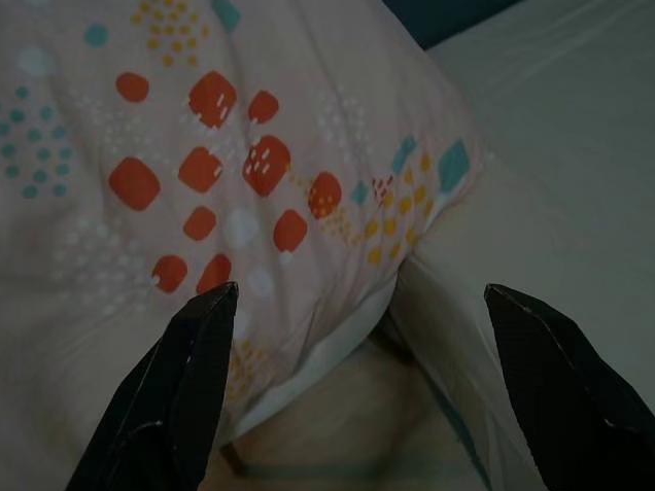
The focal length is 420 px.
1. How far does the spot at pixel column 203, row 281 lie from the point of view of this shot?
Roughly 31.8 cm.
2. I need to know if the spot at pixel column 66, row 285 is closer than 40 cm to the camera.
Yep.
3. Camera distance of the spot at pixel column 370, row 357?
Roughly 89.5 cm.
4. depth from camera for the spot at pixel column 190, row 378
Roughly 7.7 cm.
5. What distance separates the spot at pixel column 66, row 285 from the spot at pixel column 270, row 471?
Roughly 72.5 cm.
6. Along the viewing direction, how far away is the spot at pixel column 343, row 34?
Roughly 36.9 cm.
